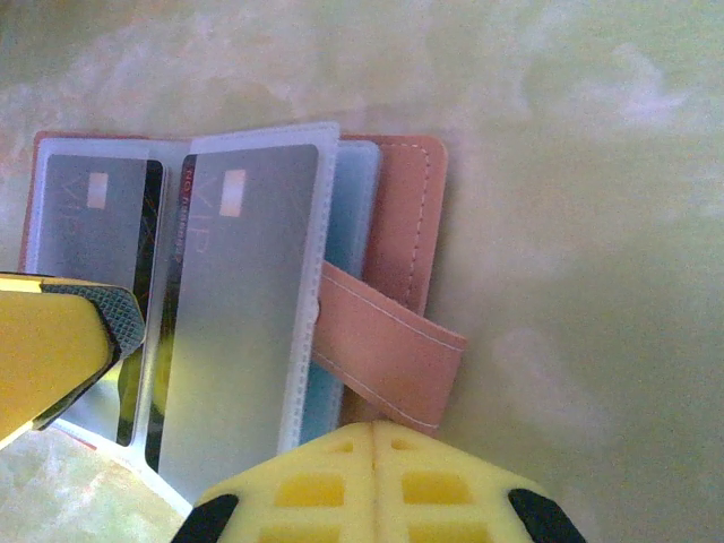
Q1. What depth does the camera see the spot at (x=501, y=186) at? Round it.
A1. 4 in

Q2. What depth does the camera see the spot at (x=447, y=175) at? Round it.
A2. 4 in

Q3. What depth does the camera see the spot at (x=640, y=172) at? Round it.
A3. 3 in

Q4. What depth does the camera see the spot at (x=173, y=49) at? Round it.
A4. 6 in

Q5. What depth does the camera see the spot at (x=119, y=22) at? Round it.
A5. 6 in

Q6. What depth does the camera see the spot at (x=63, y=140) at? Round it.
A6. 6 in

